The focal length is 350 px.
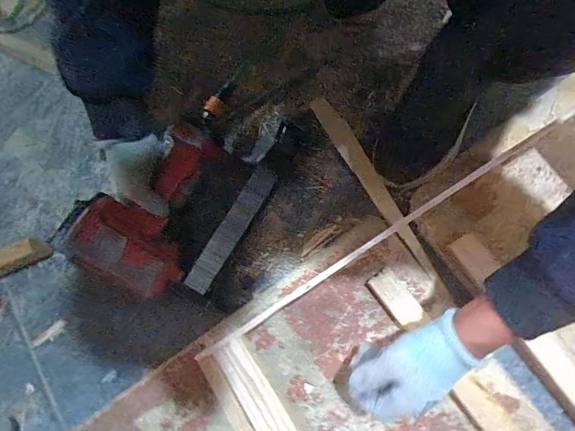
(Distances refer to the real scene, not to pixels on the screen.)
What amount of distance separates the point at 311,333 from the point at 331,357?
0.129 ft

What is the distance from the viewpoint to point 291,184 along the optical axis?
1.722ft

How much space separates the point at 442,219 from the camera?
0.493 m

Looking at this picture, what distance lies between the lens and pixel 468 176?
496 millimetres

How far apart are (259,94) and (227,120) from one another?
0.254 ft

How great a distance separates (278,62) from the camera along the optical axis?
0.586 m

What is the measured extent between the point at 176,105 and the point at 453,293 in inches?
17.76

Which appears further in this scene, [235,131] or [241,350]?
[235,131]

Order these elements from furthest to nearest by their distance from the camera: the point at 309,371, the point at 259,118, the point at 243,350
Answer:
the point at 259,118 → the point at 309,371 → the point at 243,350

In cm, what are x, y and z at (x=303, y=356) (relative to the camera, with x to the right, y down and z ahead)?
(2.2, 18.4, 45.8)

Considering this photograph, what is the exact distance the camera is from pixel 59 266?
546 mm

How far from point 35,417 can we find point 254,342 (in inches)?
12.64

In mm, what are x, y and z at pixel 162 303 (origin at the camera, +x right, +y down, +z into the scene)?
(-169, 119, 473)

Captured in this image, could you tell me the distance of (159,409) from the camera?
456 mm

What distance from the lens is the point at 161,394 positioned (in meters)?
0.459

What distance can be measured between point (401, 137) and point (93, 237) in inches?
18.25

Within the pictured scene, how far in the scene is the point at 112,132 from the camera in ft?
1.420

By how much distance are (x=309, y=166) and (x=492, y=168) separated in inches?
10.13

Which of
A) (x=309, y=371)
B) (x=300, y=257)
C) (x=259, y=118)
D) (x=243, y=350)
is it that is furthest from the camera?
(x=259, y=118)

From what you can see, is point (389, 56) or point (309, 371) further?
point (389, 56)

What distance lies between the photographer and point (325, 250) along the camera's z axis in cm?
49.3

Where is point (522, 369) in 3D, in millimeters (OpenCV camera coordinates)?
(304, 199, 453)

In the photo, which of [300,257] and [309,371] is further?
[300,257]
